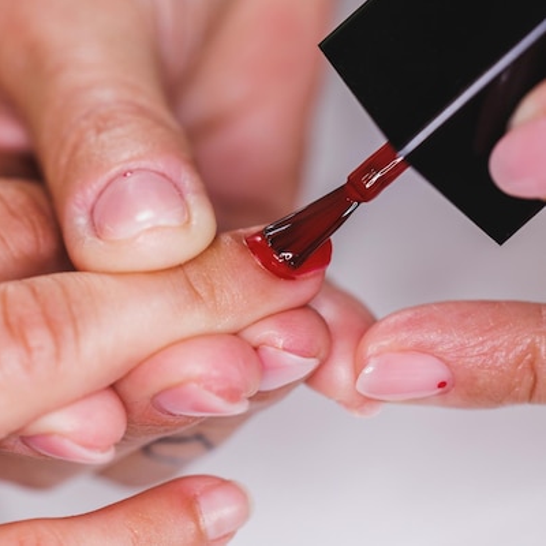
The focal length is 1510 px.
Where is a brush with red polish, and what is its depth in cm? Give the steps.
Location: (322, 219)
Endpoints: (264, 266), (399, 156)
Size in the image = √((399 − 264)² + (266 − 156)²) = 174 px
Actual size ≈ 2.2 cm
Depth = focal length × actual size / size in the image = 1510 × 2.2 / 174 = 19.1 cm
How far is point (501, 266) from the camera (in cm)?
25.0
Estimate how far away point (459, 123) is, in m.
0.17
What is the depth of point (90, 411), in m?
0.19
